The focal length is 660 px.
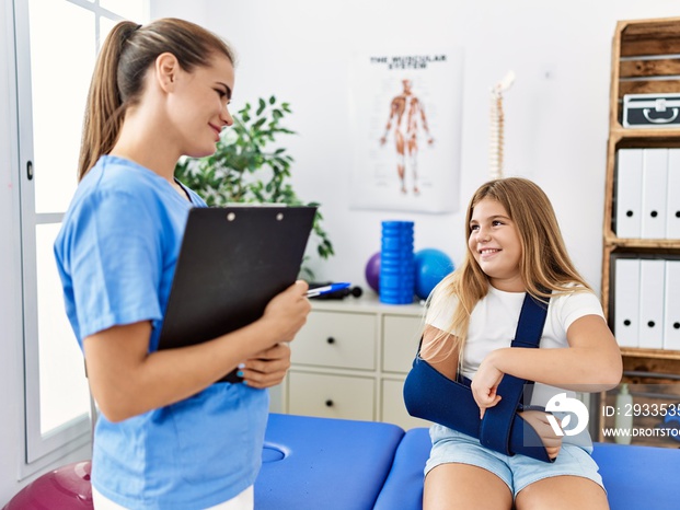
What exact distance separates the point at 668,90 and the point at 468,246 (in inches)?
63.7

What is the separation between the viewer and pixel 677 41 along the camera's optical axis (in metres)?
2.61

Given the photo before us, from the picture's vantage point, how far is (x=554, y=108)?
278 centimetres

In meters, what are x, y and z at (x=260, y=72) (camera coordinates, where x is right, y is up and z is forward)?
(-0.38, 0.87, 3.16)

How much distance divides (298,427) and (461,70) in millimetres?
1810

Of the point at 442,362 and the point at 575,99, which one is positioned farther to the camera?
the point at 575,99

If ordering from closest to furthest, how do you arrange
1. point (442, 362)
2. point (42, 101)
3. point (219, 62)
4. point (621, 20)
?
point (219, 62) < point (442, 362) < point (42, 101) < point (621, 20)

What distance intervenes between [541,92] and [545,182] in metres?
0.38

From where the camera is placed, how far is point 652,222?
240cm

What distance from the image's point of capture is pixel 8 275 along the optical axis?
74.9 inches

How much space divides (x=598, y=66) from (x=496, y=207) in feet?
5.06

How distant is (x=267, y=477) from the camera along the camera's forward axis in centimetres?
145

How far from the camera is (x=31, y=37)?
2.03 metres

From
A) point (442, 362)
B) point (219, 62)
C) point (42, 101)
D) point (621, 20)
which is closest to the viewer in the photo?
point (219, 62)

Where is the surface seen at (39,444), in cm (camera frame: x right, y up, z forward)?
(-93, -59, 207)

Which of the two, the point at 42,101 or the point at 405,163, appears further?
the point at 405,163

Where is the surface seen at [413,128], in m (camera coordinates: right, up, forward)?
(0.33, 0.57, 2.97)

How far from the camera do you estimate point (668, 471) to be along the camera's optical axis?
4.89 feet

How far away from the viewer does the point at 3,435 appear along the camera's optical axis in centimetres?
191

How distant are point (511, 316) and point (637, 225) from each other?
119cm

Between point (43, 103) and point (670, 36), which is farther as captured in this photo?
point (670, 36)

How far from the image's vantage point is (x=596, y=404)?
272cm

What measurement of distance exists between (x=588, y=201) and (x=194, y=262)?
2.35m
